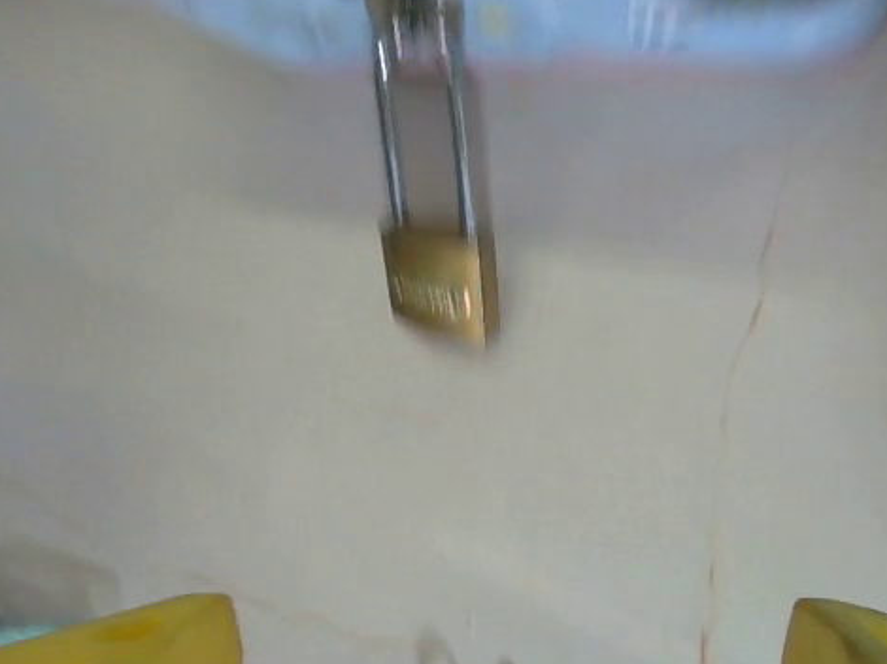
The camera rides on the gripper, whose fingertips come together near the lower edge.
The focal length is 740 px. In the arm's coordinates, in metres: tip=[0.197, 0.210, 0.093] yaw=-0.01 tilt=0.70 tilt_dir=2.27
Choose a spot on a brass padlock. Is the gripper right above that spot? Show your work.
Brass padlock: pixel (442, 283)
Where the gripper would land: (689, 532)
Offset right in the picture: about -0.055 m
Offset up in the picture: about 0.057 m
Picture right, in the arm's axes = (cos(yaw), sin(yaw)) = (cos(-0.01), sin(-0.01)) = (1.000, -0.010)
Picture up, in the arm's axes = (-sin(yaw), cos(yaw)) = (0.010, 1.000)
Move = offset right * picture right + offset up * picture up = -0.055 * (1.000, -0.010) + 0.057 * (0.010, 1.000) = (-0.054, 0.058) m
Goal = tip + move = (0.197, 0.210) + (-0.054, 0.058) = (0.143, 0.268) m
Distance to move = sqrt((-0.054)^2 + 0.058^2) = 0.079 m
Lined up (within 0.02 m)? 0.079 >= 0.02, so no
